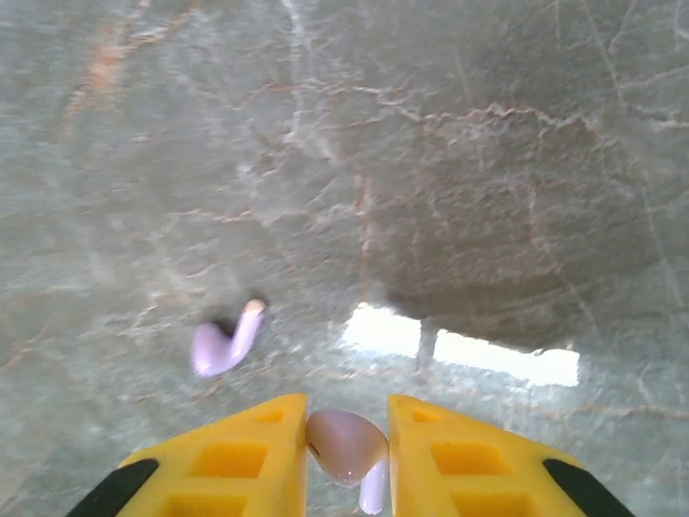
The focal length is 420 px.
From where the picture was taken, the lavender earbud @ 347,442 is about 88 millimeters away.
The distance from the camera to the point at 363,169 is 100 millimeters.
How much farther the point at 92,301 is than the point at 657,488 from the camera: 61 millimeters.
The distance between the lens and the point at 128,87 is 117 millimeters.
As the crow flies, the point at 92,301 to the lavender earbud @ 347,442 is 125 millimeters.
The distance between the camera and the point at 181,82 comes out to 110 millimeters.
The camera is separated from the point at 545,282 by 93 millimeters.
